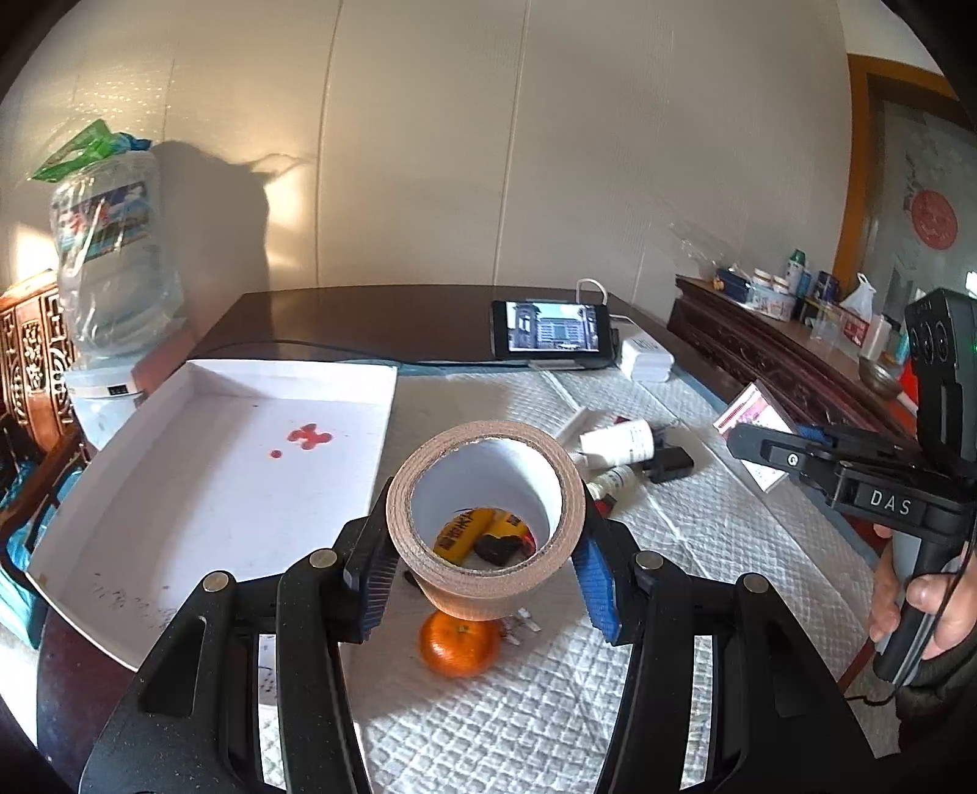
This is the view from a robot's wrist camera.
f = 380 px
1. how far is the phone @ (527,329) from the white tray @ (188,495) in real life
Report lengths in m. Leave out the unit.
0.393
2. Estimate depth: the phone @ (527,329). Report lengths in m. Leave out the unit.
0.443
3. So how far away from us is the white tray @ (188,495) in this picture in m? Leave out the unit.
0.220
